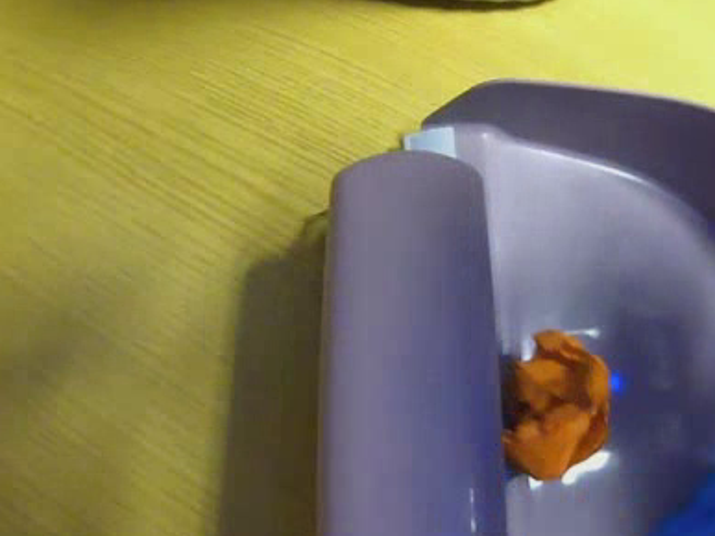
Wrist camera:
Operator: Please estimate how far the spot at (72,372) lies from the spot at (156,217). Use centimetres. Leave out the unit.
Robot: 5.6
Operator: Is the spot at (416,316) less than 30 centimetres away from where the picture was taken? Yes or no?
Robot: Yes
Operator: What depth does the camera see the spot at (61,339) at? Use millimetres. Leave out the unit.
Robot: 155
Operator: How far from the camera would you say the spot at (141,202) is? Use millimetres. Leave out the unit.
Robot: 172
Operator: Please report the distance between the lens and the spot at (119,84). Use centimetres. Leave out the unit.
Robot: 18.7
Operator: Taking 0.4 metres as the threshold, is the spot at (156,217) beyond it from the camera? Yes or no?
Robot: No
